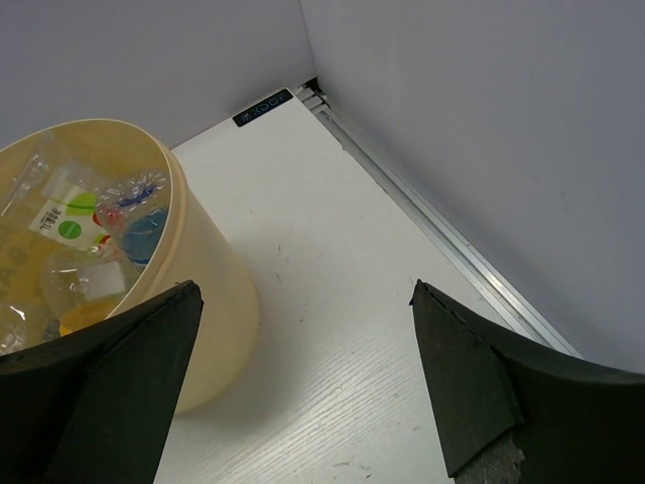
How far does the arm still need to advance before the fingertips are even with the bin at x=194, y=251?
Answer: roughly 109 mm
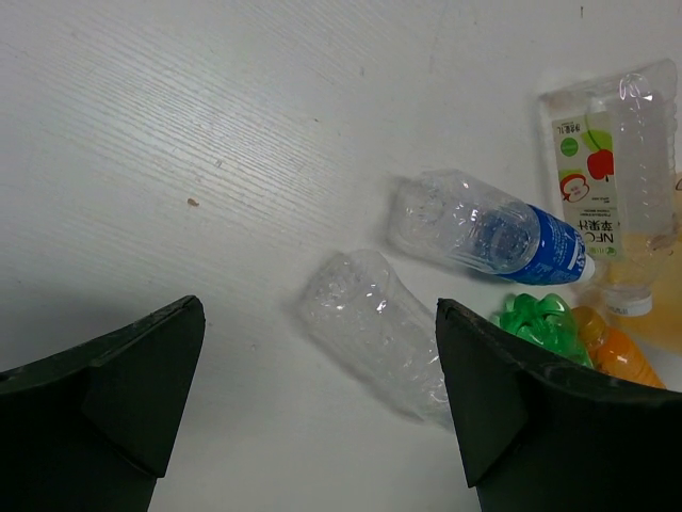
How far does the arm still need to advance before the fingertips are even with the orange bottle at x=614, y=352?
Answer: roughly 106 mm
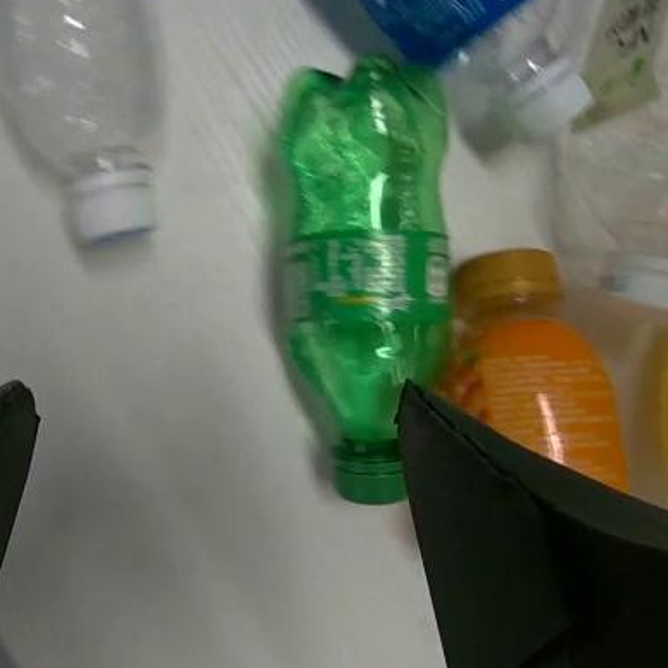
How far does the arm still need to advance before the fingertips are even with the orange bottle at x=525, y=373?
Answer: roughly 52 mm
